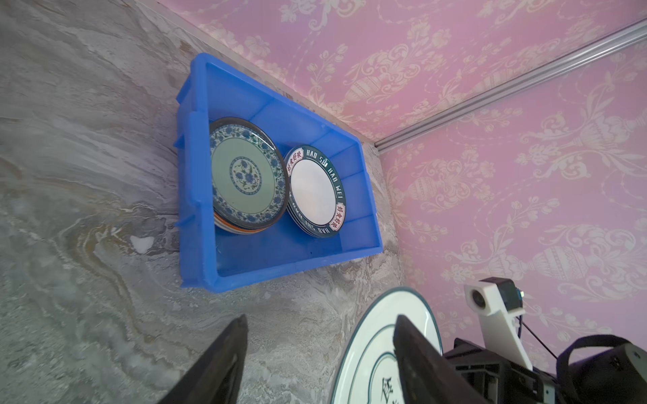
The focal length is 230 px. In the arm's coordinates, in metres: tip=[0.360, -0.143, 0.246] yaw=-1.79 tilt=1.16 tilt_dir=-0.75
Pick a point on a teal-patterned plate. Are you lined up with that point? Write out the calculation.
Teal-patterned plate: at (250, 187)
Going straight down, the gripper lands at: (143, 322)
Gap right in the image ~ 0.076 m
Gap up in the image ~ 0.162 m
Image right, in the arm's axes = (cos(yaw), sin(yaw)) = (cos(-1.79), sin(-1.79)) = (-0.217, -0.976)
Image up, in the arm's axes = (-sin(yaw), cos(yaw)) = (0.976, -0.217)
Move = gap right * image right + gap up * image up = 0.076 * (-0.217, -0.976) + 0.162 * (0.976, -0.217) = (0.142, -0.109) m
Goal = tip + move = (0.360, -0.143) + (0.142, -0.109) = (0.502, -0.252) m
Length of the move = sqrt(0.142**2 + (-0.109)**2) = 0.179 m
Lined up (within 0.02 m)? 0.179 >= 0.02, so no
